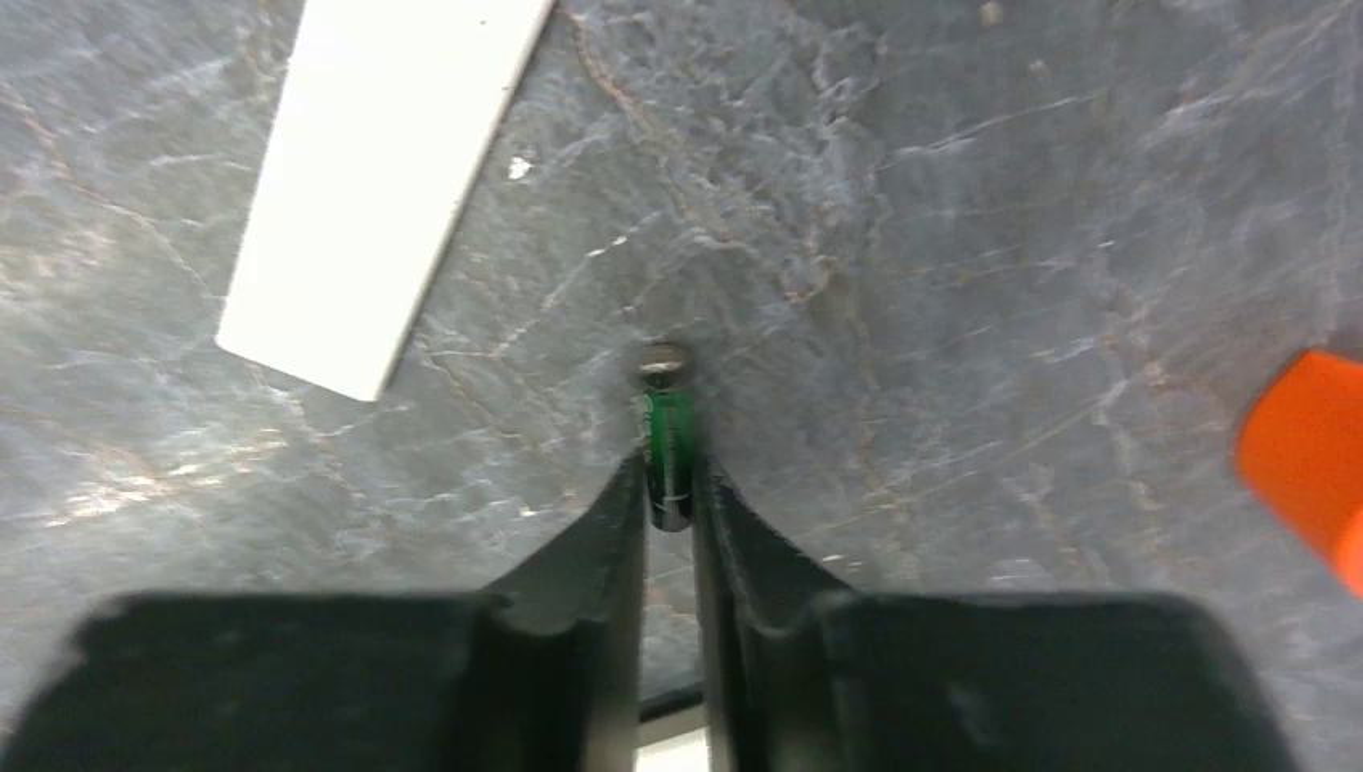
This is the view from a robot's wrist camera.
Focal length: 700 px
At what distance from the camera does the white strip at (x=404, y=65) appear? about 10 centimeters
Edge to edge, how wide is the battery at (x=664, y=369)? about 1 centimeter
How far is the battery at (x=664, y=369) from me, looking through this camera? about 14 centimeters
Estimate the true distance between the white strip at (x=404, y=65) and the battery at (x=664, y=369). about 7 centimeters
